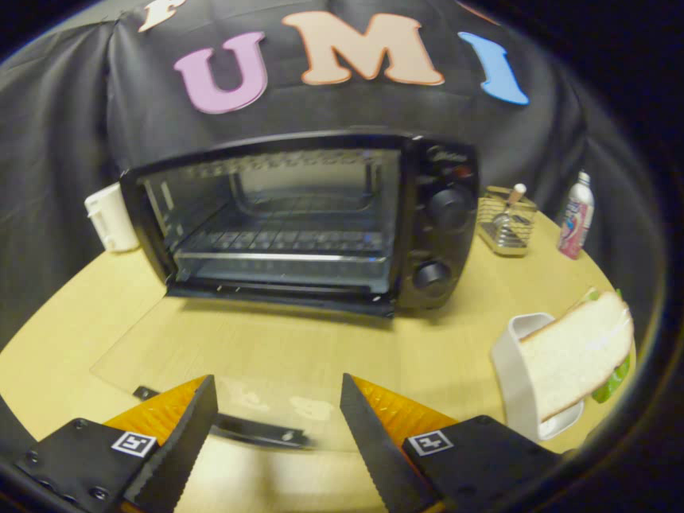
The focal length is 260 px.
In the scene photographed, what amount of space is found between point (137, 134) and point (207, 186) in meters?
0.621

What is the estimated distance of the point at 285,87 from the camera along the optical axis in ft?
1.724

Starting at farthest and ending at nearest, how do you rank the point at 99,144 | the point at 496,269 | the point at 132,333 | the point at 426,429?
the point at 99,144, the point at 496,269, the point at 132,333, the point at 426,429

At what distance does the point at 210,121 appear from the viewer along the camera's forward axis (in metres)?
0.579

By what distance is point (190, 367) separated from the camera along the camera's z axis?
0.201 meters

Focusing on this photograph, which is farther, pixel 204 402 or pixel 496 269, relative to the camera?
pixel 496 269

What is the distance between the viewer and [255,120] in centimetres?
58.6

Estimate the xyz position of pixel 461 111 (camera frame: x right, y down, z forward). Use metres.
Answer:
(0.340, -0.434, 0.527)

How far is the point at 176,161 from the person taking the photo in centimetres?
18.7

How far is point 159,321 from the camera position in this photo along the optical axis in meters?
0.248

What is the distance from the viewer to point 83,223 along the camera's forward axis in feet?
1.643

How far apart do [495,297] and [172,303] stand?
1.362 feet

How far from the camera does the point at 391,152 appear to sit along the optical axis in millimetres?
176

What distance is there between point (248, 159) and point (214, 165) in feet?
0.109

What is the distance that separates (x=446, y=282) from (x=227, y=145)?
226mm

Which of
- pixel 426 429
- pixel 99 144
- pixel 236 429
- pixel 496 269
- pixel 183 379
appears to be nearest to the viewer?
pixel 426 429

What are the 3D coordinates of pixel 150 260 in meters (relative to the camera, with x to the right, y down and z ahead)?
(-0.236, 0.001, 0.263)

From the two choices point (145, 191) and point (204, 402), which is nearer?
point (204, 402)

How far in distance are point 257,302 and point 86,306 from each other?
318 mm

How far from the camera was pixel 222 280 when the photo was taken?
27.5 cm

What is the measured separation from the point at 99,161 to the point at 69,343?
2.336 feet

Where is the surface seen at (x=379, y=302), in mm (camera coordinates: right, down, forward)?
(37, 50, 245)

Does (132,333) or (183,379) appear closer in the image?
(183,379)
